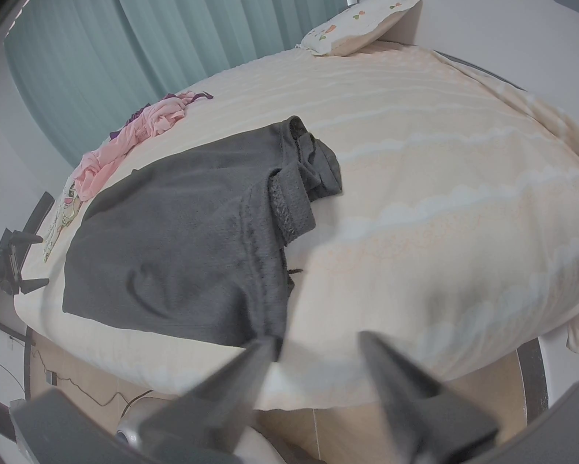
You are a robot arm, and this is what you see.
Q: Find the depth of the point at (213,325).
Options: 0.098 m | 0.061 m | 0.158 m
A: 0.098 m
Q: Roughly how much farther back than the point at (439,242) is the point at (181,230)?
Options: 0.191 m | 0.092 m | 0.044 m
A: 0.044 m
Q: Checking: how far is the point at (253,238) from my camera right now?
Options: 0.247 m | 0.108 m | 0.071 m | 0.163 m
A: 0.108 m
Q: camera to the point at (161,258) distance pls
Options: 0.394 m | 0.222 m | 0.701 m | 0.125 m
A: 0.125 m
Q: Distance of the point at (221,224) from the lens?
Options: 0.030 m | 0.059 m | 0.118 m
A: 0.118 m
Q: Let me know the depth of the point at (449,173).
Options: 0.115 m | 0.029 m | 0.229 m | 0.057 m
A: 0.115 m
